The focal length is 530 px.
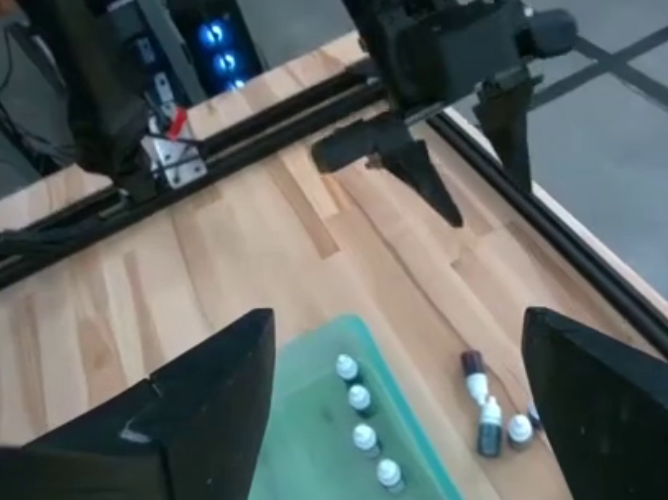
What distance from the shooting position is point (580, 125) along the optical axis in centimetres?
179.6

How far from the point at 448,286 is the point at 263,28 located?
243.7 centimetres

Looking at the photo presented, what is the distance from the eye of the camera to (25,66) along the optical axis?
2600mm

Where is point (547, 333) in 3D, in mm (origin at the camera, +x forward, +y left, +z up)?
(95, -39, -15)

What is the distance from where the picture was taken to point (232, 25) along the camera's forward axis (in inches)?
70.08

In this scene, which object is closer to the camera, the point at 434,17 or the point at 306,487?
the point at 434,17

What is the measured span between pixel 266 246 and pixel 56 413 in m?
0.280

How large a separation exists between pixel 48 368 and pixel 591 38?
2197mm

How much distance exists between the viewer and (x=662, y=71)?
1852 mm

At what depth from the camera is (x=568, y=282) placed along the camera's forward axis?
507 mm

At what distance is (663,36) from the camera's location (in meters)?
1.957

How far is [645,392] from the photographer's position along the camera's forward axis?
0.069 metres

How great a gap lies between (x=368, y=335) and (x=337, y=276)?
12.8 cm

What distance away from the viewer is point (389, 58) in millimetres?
318

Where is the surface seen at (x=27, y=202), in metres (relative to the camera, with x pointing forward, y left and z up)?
(0.795, 0.446, 0.070)

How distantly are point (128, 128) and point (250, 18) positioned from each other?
2370mm

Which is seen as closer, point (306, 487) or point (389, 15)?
point (389, 15)

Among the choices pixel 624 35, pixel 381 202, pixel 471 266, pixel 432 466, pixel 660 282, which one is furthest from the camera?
pixel 624 35

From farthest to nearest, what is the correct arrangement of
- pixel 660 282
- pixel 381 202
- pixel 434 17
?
pixel 660 282 > pixel 381 202 > pixel 434 17

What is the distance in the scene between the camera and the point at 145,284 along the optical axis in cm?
64.4

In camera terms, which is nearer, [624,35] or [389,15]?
[389,15]

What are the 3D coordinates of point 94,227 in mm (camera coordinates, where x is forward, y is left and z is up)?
(698, 307, 30)

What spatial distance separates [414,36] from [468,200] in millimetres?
323
